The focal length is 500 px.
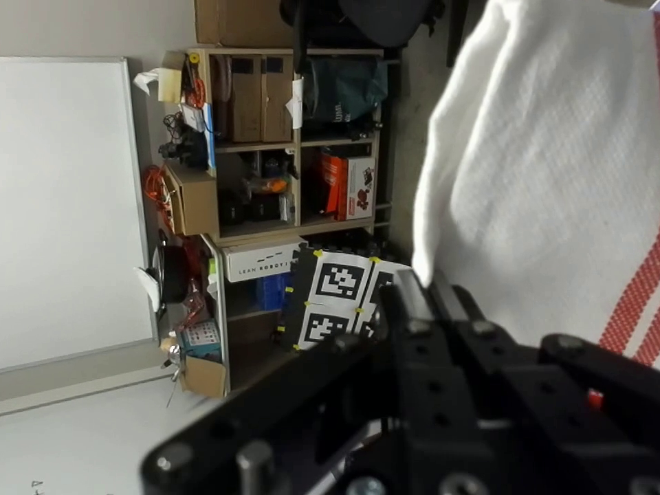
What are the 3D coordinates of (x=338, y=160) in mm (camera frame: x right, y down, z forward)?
(37, -377, 2185)

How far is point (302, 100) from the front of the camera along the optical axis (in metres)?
2.02

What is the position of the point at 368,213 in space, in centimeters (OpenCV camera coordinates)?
(17.7, -15.6, 230.8)

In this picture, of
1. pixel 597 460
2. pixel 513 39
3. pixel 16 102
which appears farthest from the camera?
pixel 16 102

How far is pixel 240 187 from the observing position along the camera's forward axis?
2.23 metres

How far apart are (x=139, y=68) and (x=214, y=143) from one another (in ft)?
1.62

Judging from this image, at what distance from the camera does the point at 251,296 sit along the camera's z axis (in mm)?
2334

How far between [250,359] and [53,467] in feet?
2.95

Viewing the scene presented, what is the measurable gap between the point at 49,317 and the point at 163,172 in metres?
0.89

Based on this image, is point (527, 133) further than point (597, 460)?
Yes

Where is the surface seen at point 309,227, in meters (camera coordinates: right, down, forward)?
(-0.088, -0.088, 2.183)

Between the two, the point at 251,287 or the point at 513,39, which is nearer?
the point at 513,39

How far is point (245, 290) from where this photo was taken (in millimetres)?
2319

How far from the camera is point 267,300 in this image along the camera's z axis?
2.29m

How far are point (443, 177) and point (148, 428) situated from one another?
2.28 metres

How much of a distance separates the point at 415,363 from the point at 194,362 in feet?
6.89

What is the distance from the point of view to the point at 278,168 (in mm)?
2203

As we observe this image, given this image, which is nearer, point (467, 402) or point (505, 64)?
point (467, 402)

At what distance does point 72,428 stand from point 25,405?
1.086 ft

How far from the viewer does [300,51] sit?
149.0 cm

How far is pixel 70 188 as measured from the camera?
2.11 meters

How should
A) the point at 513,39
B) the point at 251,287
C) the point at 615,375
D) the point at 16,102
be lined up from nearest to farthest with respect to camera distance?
the point at 615,375
the point at 513,39
the point at 16,102
the point at 251,287

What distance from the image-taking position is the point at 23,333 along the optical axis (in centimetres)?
228.1
